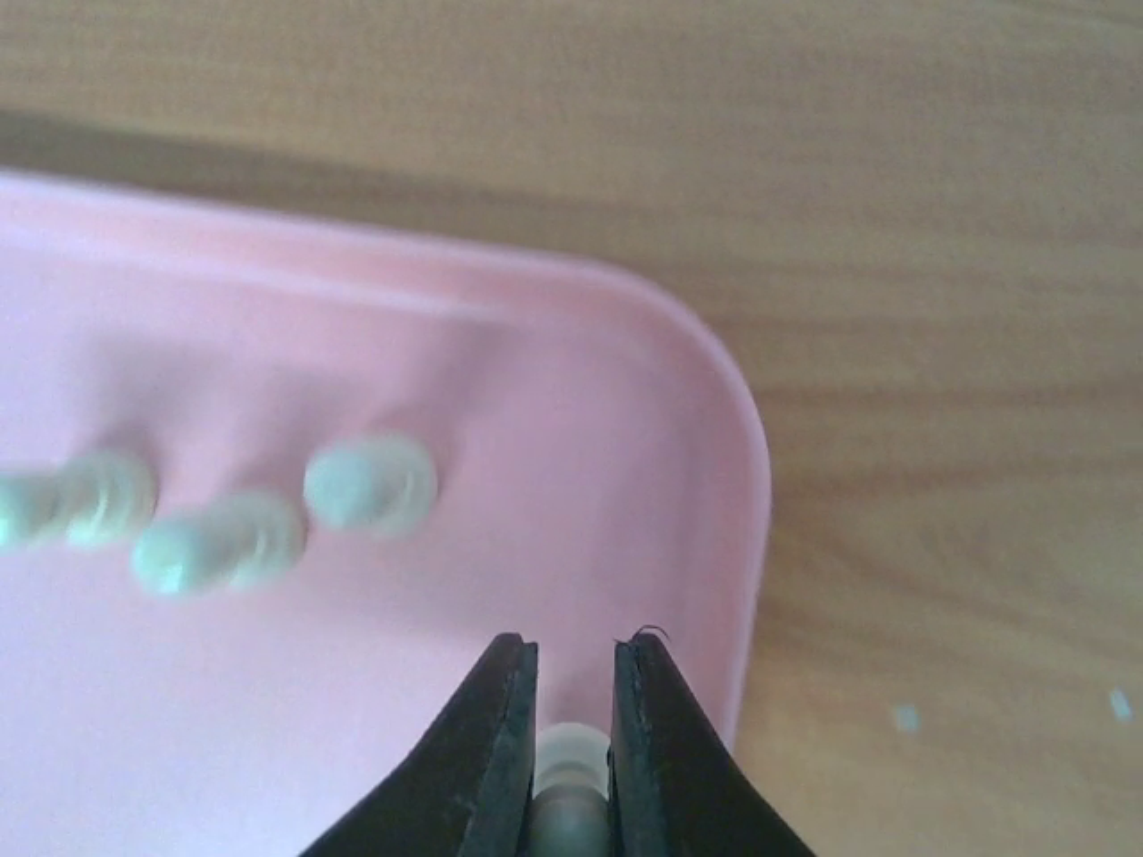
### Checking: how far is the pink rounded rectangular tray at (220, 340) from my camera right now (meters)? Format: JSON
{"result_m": 0.119}

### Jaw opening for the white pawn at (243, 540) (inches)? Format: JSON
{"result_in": 0.5}

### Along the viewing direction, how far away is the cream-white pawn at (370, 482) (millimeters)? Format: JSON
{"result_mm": 91}

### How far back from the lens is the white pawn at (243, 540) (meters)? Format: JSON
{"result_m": 0.101}

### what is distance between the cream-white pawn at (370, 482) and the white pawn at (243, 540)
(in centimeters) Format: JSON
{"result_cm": 2.5}

